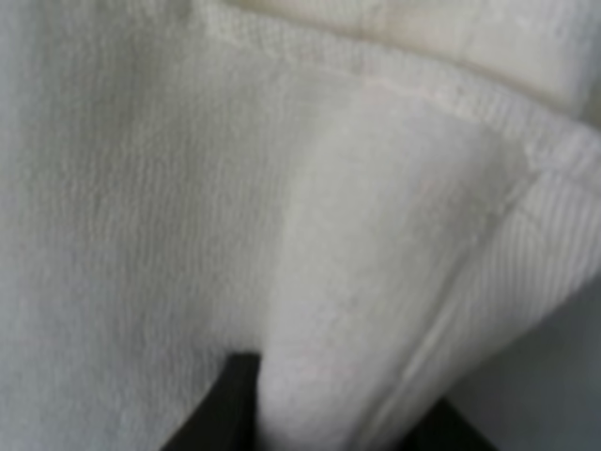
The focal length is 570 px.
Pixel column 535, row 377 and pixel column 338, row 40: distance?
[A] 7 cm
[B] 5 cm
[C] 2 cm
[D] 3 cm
A

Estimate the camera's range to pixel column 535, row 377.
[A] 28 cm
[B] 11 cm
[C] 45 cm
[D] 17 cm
B

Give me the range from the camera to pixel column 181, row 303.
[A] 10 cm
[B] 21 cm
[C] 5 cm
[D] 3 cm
A

